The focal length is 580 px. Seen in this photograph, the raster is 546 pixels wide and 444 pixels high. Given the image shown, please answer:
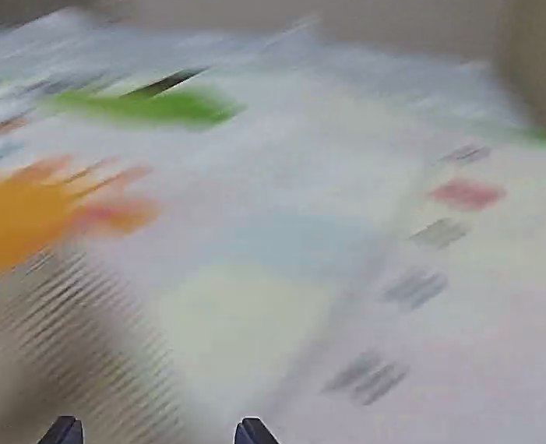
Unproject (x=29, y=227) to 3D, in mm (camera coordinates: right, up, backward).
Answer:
(-181, -2, -409)

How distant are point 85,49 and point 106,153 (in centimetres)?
58.7

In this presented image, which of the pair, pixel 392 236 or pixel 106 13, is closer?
pixel 392 236

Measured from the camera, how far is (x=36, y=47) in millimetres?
1076

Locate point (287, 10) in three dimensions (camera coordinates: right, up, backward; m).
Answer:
(0.074, 0.766, -2.020)

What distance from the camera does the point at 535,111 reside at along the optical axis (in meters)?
0.877

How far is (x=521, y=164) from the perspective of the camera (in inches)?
23.06

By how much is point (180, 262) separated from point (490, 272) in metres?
0.227

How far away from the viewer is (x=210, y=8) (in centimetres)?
206.4

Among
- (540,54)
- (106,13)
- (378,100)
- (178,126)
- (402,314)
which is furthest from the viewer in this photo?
(106,13)

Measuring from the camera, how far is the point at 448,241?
0.448 meters

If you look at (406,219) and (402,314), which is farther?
(406,219)

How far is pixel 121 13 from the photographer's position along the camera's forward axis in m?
2.125

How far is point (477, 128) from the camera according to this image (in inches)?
27.64

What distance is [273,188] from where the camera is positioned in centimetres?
50.1

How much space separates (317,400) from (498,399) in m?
0.105

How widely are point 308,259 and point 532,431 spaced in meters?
0.193

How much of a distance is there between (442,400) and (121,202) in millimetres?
284

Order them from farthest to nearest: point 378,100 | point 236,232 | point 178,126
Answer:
point 378,100, point 178,126, point 236,232

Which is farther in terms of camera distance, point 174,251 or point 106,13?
point 106,13

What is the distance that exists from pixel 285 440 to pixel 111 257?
0.610ft

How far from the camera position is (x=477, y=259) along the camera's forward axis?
0.426 metres

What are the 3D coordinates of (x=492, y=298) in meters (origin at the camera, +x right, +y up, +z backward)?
(0.154, -0.048, -0.382)
